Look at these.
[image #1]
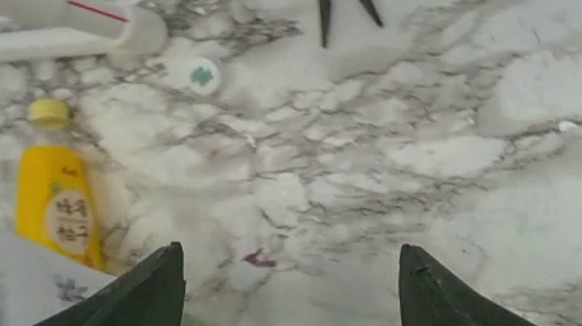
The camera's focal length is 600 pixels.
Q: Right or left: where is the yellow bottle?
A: Left
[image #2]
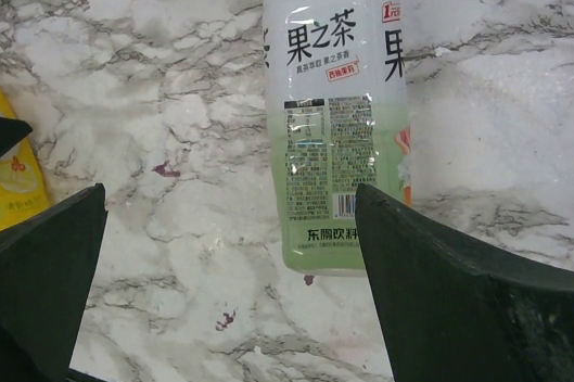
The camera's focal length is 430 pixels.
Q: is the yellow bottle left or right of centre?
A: Left
